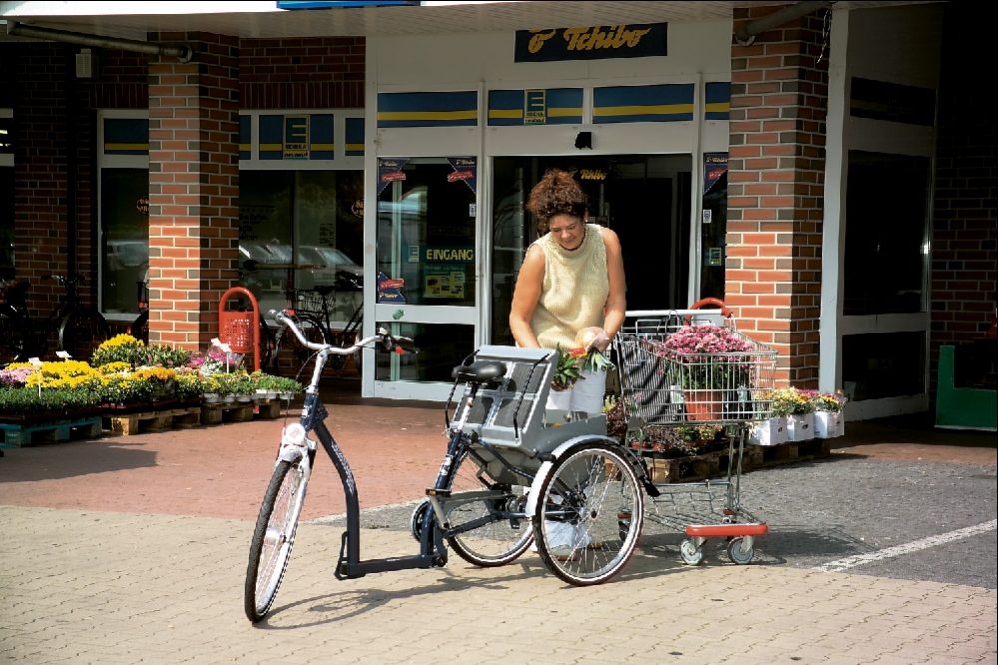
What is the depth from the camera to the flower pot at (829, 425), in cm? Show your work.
Opposite edges: (814, 425), (844, 425)
Physical size across the view ≈ 21.6 cm
Size in pixels = 844 - 814 = 30 px
Focal length ≈ 1510 px
Distance from the camera = focal length · physical size / size in pixels = 1510 · 21.6 / 30 = 1087.2 cm
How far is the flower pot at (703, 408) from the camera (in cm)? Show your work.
Opposite edges: (684, 404), (722, 404)
Physical size across the view ≈ 19.2 cm
Size in pixels = 722 - 684 = 38 px
Distance from the camera = focal length · physical size / size in pixels = 1510 · 19.2 / 38 = 762.9 cm
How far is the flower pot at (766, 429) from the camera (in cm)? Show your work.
Opposite edges: (749, 432), (787, 432)
Physical size across the view ≈ 26.6 cm
Size in pixels = 787 - 749 = 38 px
Distance from the camera = focal length · physical size / size in pixels = 1510 · 26.6 / 38 = 1057.0 cm
